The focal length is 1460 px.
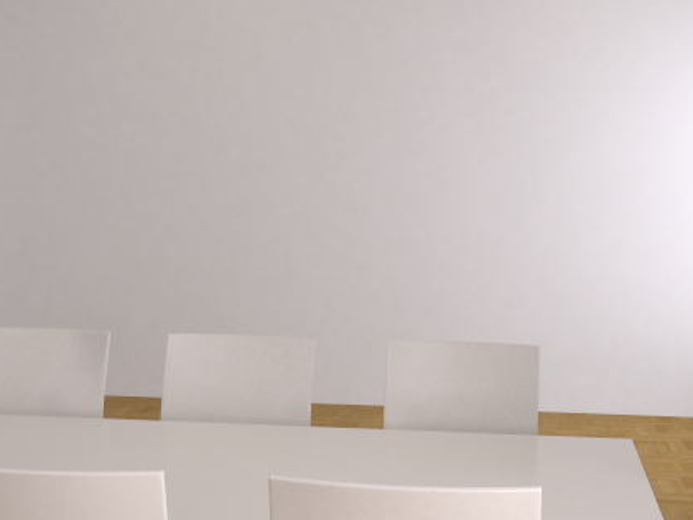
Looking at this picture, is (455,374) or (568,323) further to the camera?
(568,323)

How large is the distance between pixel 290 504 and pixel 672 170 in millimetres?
6575

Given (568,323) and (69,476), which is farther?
(568,323)

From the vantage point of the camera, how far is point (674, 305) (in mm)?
8768

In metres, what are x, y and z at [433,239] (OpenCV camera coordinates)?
(0.54, -0.13, 8.92)

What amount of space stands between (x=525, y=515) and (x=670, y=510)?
405 cm

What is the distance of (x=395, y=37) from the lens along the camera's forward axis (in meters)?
8.88

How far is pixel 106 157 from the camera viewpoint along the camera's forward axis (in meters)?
9.14

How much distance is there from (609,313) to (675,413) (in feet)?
2.38

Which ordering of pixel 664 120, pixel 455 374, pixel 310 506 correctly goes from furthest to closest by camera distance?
1. pixel 664 120
2. pixel 455 374
3. pixel 310 506

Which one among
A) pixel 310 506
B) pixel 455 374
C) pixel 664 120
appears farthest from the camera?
pixel 664 120

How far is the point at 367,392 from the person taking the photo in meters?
9.02

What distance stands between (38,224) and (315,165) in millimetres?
1797

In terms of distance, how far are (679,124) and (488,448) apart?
5.23 meters

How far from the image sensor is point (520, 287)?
29.1 ft

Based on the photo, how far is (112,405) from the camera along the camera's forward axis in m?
8.85

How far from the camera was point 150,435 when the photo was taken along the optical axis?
4.01m

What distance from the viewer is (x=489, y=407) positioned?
177 inches

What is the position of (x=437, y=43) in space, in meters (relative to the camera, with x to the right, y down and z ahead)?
(0.55, -1.32, 8.85)

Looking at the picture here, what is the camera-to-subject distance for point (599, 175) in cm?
877

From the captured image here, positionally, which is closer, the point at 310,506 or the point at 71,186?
the point at 310,506

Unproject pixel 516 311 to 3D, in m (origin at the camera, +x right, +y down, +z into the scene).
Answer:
(1.04, 0.32, 8.89)

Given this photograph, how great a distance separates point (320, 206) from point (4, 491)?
21.2ft
